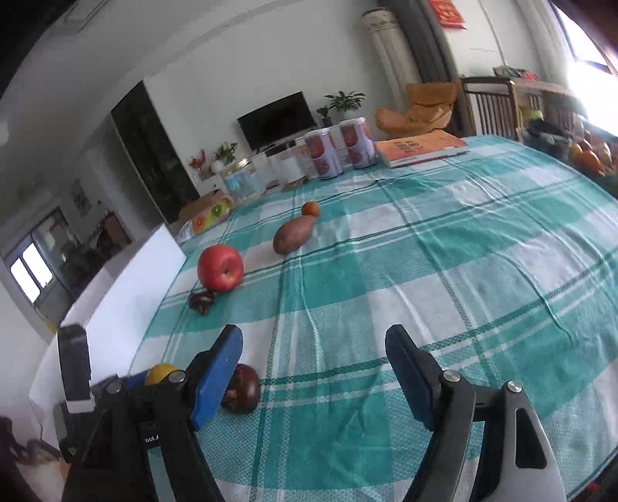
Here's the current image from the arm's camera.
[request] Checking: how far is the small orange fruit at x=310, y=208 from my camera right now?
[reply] Roughly 0.394 m.
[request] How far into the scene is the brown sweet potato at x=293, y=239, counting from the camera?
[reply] Roughly 0.324 m.
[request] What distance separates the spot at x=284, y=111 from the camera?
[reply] Roughly 2.387 m.
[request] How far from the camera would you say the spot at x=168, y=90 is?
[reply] Roughly 2.059 m.
